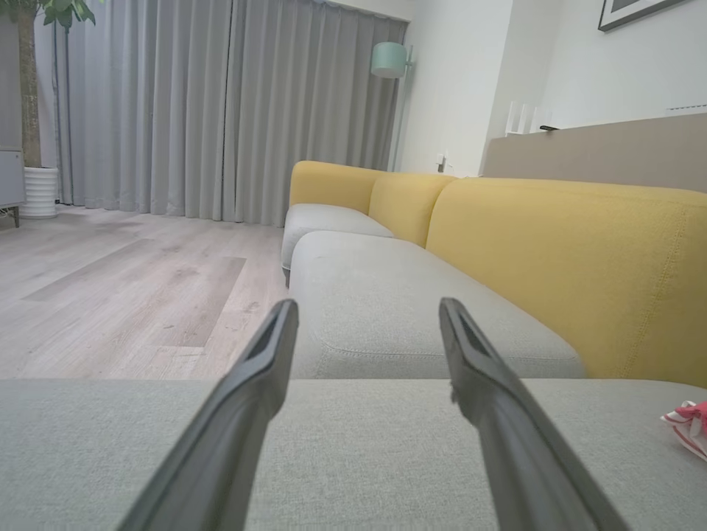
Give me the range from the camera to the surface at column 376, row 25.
3.38 m.

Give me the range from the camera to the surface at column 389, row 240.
1.52 m.

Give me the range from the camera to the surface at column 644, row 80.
1.27 m.

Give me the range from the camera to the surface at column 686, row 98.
1.12 m.

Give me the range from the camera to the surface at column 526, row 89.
1.80 m.

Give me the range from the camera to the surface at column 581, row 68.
1.59 m.

